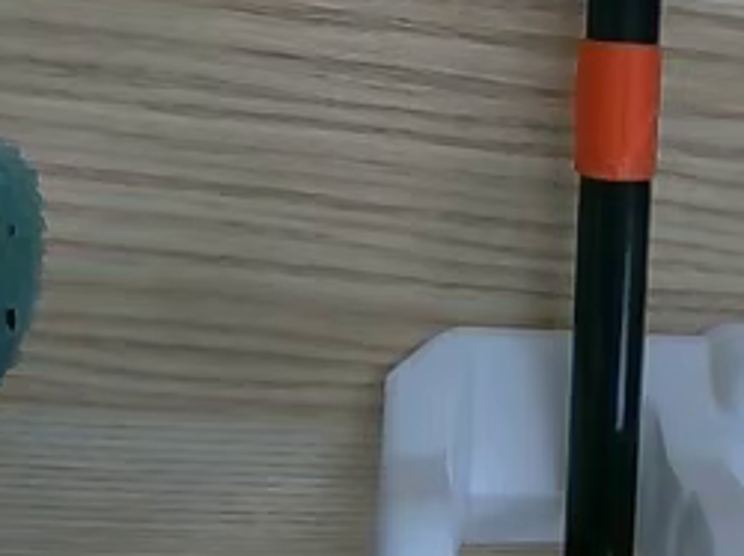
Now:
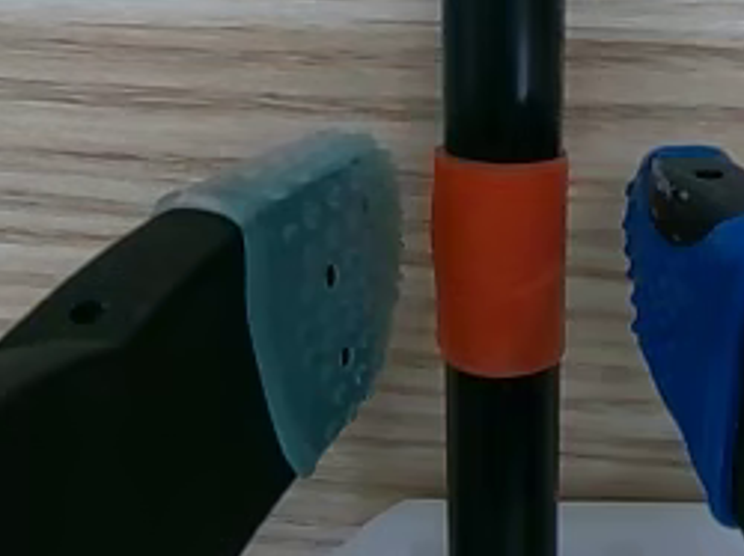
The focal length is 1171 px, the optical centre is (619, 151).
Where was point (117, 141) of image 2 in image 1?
[286, 44]
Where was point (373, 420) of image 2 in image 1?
[436, 267]
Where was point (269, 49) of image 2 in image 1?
out of view
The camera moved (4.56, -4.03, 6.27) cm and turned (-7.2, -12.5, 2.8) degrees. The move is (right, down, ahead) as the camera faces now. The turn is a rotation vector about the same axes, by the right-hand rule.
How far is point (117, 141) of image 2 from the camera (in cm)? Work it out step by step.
Match in image 1: (286, 44)
Lens distortion: small
Corrected for the turn = (286, 44) rotated by (7.2, 12.5, -2.8) degrees = (538, -90)
Disparity in x = 538 - 117 = 421 px
Pixels from centre = 538 - 619 = -81 px
Depth = (focal length * move right - pixels from centre * move ahead) / disparity = (1171 * 4.56 - (-81) * 6.27) / 421 = (5339.76 - (-507.87)) / 421 = 5847.63 / 421 = 13.9 cm
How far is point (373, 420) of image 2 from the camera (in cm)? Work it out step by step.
Match in image 1: (436, 267)
Lens distortion: small
Corrected for the turn = (436, 267) rotated by (7.2, 12.5, -2.8) degrees = (696, 121)
Disparity in x = 696 - 373 = 323 px
Pixels from centre = 696 - 619 = 77 px
Depth = (focal length * move right - pixels from centre * move ahead) / disparity = (1171 * 4.56 - 77 * 6.27) / 323 = (5339.76 - 482.79) / 323 = 4856.97 / 323 = 15.0 cm
